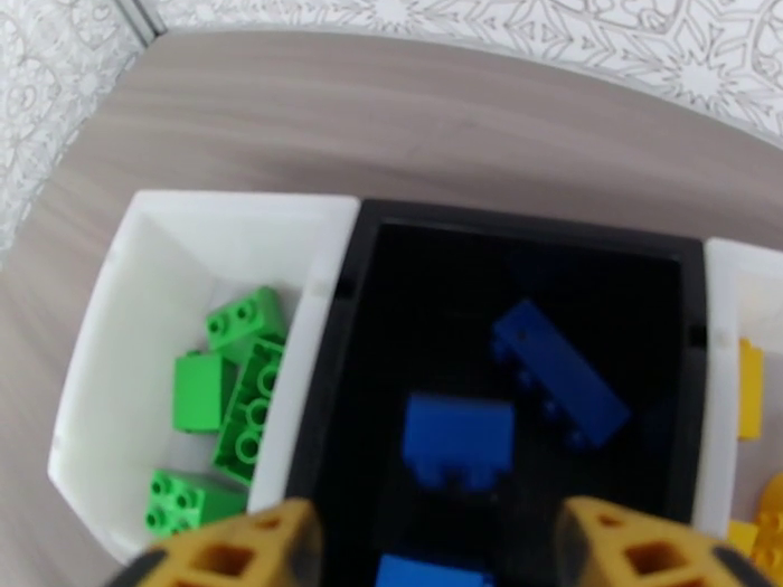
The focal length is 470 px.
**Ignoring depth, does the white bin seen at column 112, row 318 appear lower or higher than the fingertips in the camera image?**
higher

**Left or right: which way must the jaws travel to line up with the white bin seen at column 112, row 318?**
left

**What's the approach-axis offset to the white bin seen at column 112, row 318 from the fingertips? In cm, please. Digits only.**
8.7

